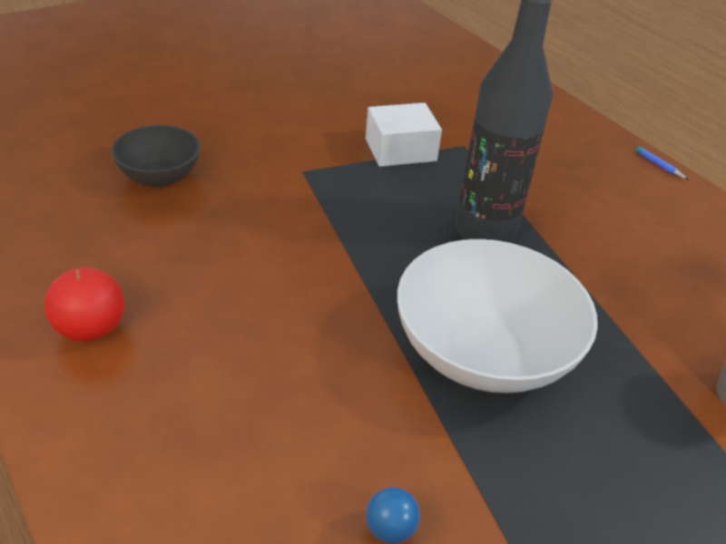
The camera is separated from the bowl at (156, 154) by 0.981 m.
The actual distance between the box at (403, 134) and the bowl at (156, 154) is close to 0.318 m.
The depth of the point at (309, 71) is 1.197 m.
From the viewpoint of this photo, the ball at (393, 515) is 0.586 m away.
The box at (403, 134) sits 0.985 m from the camera.
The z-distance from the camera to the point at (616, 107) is 2.636 m.
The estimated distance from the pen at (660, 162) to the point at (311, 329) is 0.574 m.
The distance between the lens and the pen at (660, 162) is 1.052 m.
